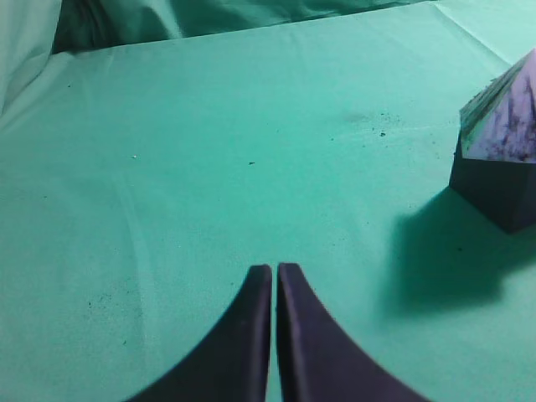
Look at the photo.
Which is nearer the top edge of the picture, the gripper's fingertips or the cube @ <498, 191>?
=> The cube @ <498, 191>.
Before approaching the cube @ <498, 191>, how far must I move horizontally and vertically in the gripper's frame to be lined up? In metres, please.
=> 0.151m right; 0.030m down.
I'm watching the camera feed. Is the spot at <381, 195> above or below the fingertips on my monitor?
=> Above.
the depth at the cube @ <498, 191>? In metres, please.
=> About 0.279m.
